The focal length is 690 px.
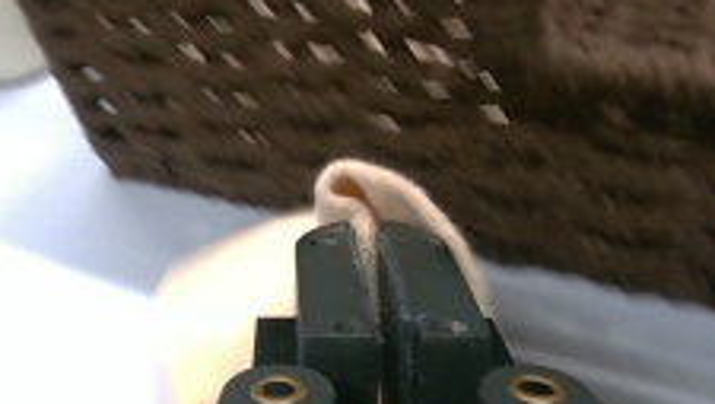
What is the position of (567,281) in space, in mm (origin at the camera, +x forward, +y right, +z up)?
(174, 52, -20)

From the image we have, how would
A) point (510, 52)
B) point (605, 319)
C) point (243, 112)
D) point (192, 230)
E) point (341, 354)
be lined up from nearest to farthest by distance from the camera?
point (341, 354), point (510, 52), point (605, 319), point (243, 112), point (192, 230)

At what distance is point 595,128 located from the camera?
0.147m

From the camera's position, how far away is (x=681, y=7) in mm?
122

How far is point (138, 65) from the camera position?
192mm

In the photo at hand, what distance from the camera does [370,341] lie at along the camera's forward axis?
0.080 metres

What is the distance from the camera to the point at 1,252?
0.209 m

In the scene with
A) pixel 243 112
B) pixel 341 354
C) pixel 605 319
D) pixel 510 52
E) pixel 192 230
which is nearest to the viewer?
pixel 341 354

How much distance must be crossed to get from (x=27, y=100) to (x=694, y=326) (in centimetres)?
25.5

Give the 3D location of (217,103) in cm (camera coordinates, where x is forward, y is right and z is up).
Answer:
(18.9, -3.9, 2.7)

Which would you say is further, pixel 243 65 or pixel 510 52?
pixel 243 65

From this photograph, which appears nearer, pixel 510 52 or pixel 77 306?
pixel 510 52

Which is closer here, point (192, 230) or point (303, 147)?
point (303, 147)

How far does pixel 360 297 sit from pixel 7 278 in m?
0.154

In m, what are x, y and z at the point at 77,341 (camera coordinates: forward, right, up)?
(0.178, -0.075, -0.037)

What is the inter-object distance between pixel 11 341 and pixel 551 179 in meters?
0.146

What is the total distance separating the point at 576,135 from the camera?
0.150 meters

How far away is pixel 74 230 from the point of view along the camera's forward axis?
21.3 centimetres

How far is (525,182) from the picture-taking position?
16.2cm

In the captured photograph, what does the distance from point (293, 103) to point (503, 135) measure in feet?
0.176

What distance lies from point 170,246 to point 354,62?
82mm

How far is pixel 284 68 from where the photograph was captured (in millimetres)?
170

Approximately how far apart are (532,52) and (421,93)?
3.2cm
